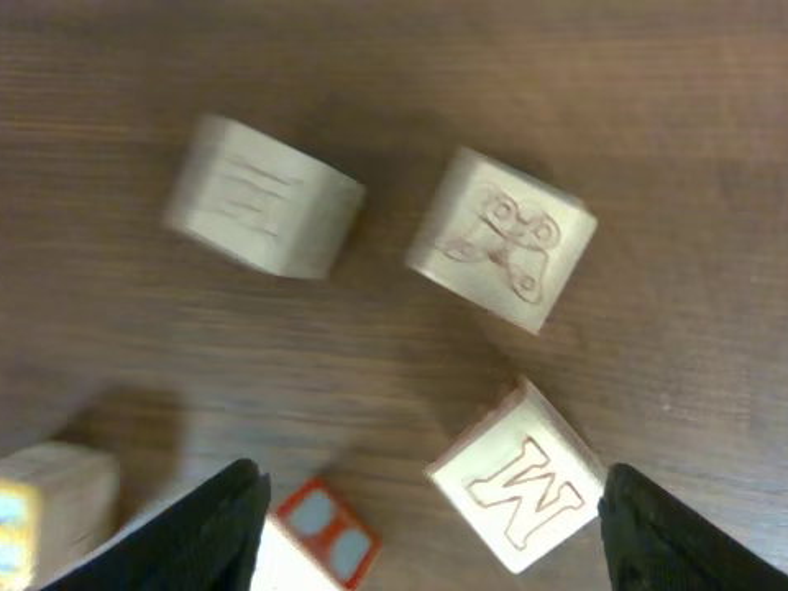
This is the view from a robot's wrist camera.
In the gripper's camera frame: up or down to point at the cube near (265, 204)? up
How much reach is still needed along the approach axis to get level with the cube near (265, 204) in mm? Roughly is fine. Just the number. 50
